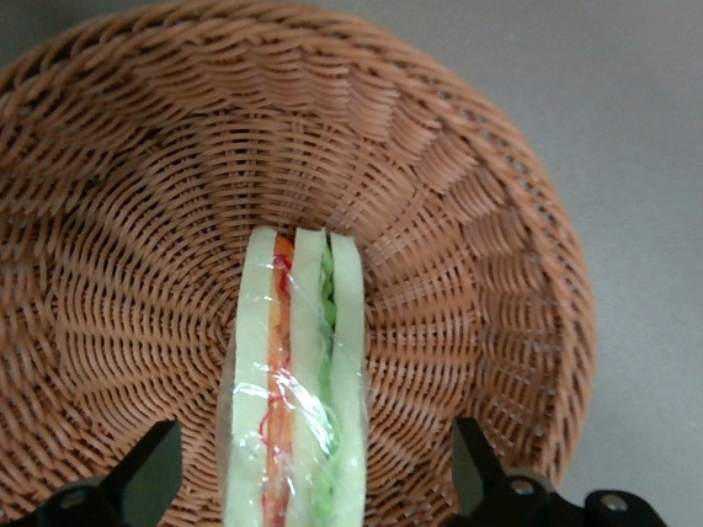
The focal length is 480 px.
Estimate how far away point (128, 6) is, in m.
0.221
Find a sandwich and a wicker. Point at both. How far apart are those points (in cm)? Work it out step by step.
Sandwich: pixel (297, 456), depth: about 16.2 cm
Wicker: pixel (163, 129), depth: about 22.1 cm
Offset across the image: about 14.4 cm
Depth offset = 22.1 - 16.2 = 5.9 cm
Total distance = sqrt(offset across the image^2 + depth offset^2) = sqrt(14.4^2 + 5.9^2) = 15.6 cm
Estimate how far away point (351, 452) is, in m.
0.173
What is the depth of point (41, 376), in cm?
23.4
